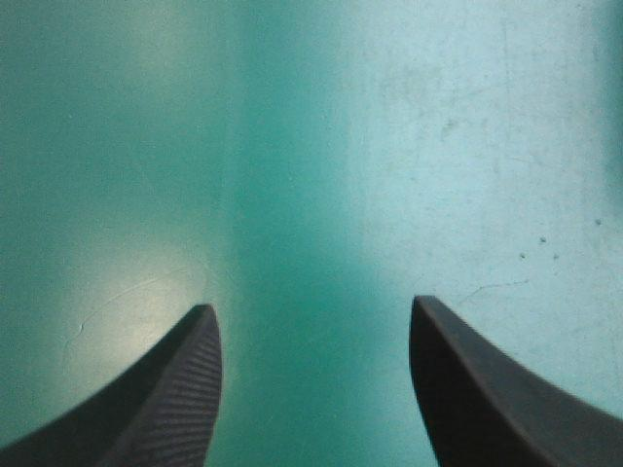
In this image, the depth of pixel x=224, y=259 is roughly 27.0 centimeters.
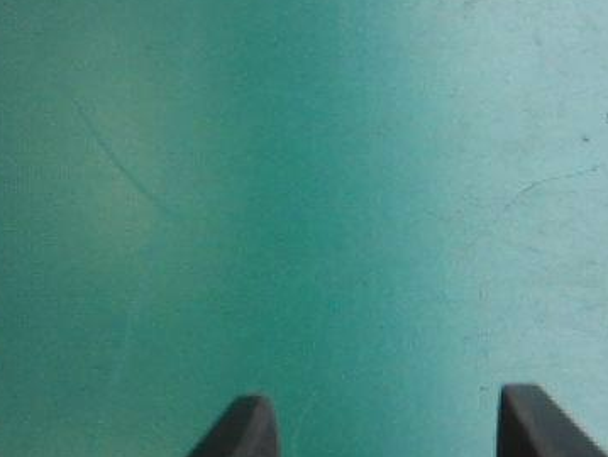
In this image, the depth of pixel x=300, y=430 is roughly 29.3 centimeters.
